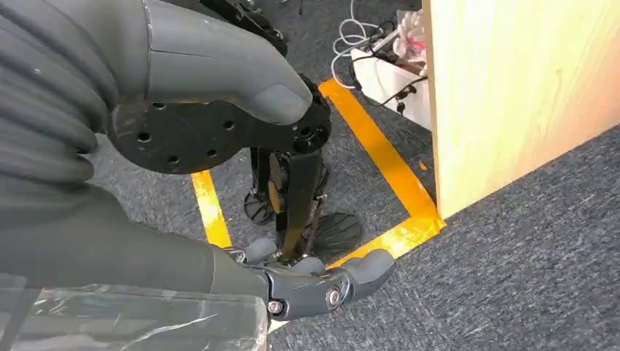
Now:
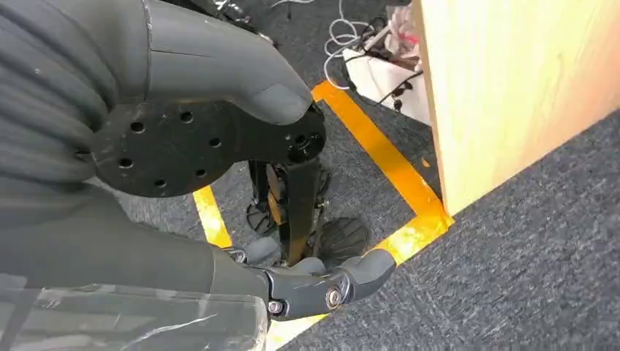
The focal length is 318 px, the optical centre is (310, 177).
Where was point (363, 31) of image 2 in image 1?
[372, 33]
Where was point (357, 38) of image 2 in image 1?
[366, 39]
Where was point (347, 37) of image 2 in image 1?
[356, 38]
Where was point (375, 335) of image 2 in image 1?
[361, 328]
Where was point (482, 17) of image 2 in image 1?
[487, 28]
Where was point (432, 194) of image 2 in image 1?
[427, 196]
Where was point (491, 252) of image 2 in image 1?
[479, 256]
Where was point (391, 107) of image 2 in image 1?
[394, 109]
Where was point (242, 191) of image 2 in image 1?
[241, 180]
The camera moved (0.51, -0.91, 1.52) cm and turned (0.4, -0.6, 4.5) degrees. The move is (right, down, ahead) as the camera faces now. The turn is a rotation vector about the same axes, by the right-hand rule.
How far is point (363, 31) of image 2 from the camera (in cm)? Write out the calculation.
Match in image 1: (372, 33)
Lens distortion: small
Corrected for the turn = (372, 33) rotated by (-0.4, 0.6, -4.5) degrees = (364, 31)
Disparity in x = 364 - 363 = 1 px, too small to triangulate
Depth by eye ≈ 101.6 cm
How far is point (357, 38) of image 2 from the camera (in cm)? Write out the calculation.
Match in image 1: (366, 39)
Lens distortion: small
Corrected for the turn = (366, 39) rotated by (-0.4, 0.6, -4.5) degrees = (358, 37)
Disparity in x = 358 - 357 = 1 px, too small to triangulate
Depth by eye ≈ 101.0 cm
